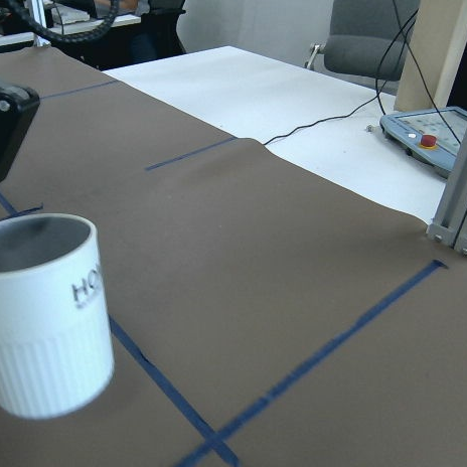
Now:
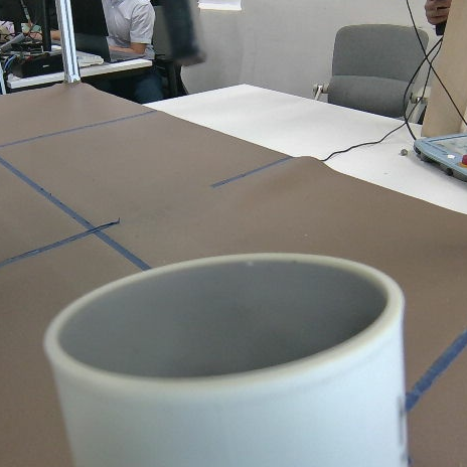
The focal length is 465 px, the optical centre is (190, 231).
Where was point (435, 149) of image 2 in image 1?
[399, 127]
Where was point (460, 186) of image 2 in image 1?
[416, 168]
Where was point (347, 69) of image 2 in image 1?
[345, 28]
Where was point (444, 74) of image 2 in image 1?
[418, 46]
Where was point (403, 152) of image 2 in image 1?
[369, 128]
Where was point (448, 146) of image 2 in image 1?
[414, 123]
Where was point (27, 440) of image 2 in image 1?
out of view
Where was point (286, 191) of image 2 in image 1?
[217, 177]
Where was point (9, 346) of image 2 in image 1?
out of view
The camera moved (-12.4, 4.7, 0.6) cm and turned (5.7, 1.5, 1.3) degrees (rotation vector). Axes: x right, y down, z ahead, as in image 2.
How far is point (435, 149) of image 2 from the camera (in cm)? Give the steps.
In image 1: (399, 127)
Lens distortion: small
With the camera's turn undone = (399, 127) rotated by (-5.7, -1.5, -1.3) degrees = (379, 171)
Disparity in x = 379 - 435 = -56 px
Pixels from centre = 379 - 190 = 189 px
Depth = (focal length * move right - pixels from centre * move ahead) / disparity = (465 * (-12.4) - 189 * 0.6) / (-56) = (-5766 - 113.4) / (-56) = -5879.4 / (-56) = 105.0 cm
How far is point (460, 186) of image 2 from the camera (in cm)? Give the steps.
In image 1: (416, 168)
Lens distortion: small
With the camera's turn undone = (416, 168) rotated by (-5.7, -1.5, -1.3) degrees = (398, 210)
Disparity in x = 398 - 460 = -62 px
Pixels from centre = 398 - 190 = 208 px
Depth = (focal length * move right - pixels from centre * move ahead) / disparity = (465 * (-12.4) - 208 * 0.6) / (-62) = (-5766 - 124.8) / (-62) = -5890.8 / (-62) = 95.0 cm
